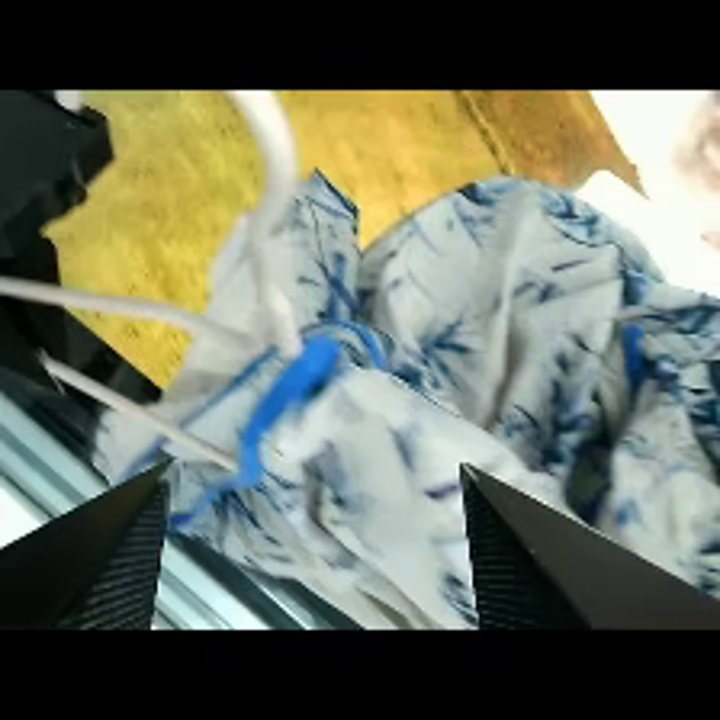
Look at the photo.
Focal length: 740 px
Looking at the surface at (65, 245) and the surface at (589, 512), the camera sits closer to the surface at (589, 512).
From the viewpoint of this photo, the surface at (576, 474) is 390 mm away.
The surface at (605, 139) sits 428 mm from the camera.
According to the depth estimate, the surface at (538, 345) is 393 mm from the camera.
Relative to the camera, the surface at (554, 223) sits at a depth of 419 mm.
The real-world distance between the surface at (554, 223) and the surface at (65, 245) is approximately 294 mm.
